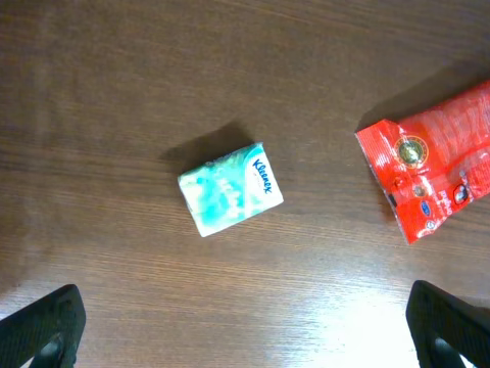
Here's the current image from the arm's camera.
To grasp the packet at (230, 188), the gripper must open about 7.2 cm.
The distance from the camera to the red snack bag is 29.1 cm.
The picture puts the packet at (230, 188) at a depth of 26.4 cm.
